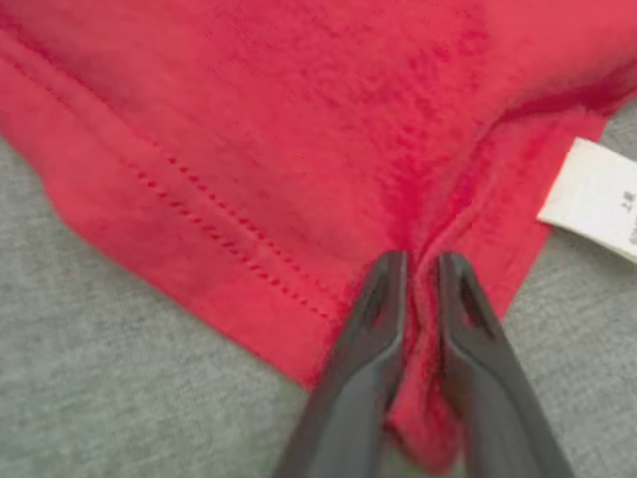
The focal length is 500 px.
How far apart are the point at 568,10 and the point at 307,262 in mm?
86

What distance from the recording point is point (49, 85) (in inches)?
4.10

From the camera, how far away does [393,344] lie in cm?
7.7

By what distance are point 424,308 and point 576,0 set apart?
0.277 ft

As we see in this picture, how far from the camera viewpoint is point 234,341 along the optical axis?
9.0 centimetres

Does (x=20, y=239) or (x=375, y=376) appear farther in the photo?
(x=20, y=239)

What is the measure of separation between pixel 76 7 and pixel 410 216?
0.252 ft

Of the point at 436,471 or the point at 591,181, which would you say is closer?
the point at 436,471

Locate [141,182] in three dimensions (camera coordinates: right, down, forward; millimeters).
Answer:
(-31, -10, 96)

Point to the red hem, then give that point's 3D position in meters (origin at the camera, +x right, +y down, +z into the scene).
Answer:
(234,247), at (-0.015, 0.002, 0.095)

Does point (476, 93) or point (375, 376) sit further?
point (476, 93)

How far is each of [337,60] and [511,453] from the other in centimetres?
8.2

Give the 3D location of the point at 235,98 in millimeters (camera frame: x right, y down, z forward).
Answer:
(-16, -27, 100)

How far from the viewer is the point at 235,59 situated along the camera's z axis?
0.335 ft

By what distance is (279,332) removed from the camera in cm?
9.1

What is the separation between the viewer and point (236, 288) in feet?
0.31

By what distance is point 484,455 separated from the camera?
6.1cm

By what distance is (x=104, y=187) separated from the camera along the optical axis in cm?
9.5
